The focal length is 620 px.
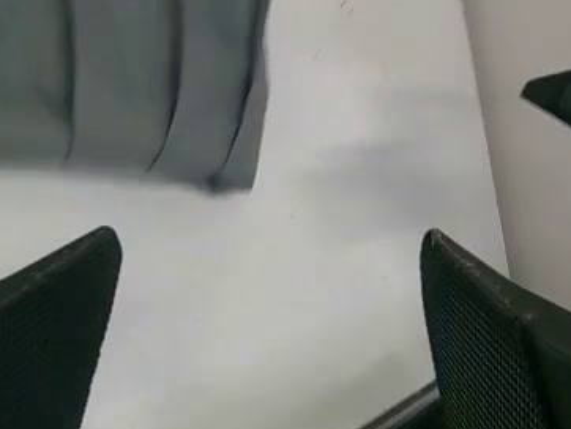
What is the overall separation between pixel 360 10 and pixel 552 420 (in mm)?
599

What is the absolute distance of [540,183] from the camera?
0.821 meters

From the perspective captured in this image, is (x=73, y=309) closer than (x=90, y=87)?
Yes

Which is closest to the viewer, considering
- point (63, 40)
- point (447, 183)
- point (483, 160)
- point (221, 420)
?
point (63, 40)

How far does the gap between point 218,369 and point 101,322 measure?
310mm

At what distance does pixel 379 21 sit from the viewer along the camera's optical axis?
64.8 cm

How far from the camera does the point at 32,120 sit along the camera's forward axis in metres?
0.325

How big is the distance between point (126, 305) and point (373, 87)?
35.5 centimetres

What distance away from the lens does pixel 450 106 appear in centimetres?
75.0

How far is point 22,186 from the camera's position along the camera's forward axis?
34.6cm

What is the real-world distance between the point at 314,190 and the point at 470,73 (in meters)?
0.388

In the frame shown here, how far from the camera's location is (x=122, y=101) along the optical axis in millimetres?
368

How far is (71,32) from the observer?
1.148 ft

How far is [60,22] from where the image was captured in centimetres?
34.6

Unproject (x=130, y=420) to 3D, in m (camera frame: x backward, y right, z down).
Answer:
(-0.383, -0.094, 0.124)

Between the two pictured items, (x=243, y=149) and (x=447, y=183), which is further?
(x=447, y=183)

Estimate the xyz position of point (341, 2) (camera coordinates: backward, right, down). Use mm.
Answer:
(-601, 56, -211)

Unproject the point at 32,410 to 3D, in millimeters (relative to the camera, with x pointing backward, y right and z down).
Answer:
(-104, -41, 32)

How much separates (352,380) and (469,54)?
484mm

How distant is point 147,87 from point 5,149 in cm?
9.8

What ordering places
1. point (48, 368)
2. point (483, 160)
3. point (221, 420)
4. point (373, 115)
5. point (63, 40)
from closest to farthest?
1. point (48, 368)
2. point (63, 40)
3. point (221, 420)
4. point (373, 115)
5. point (483, 160)

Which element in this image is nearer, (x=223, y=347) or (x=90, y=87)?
(x=90, y=87)

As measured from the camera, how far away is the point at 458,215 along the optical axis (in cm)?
73.5
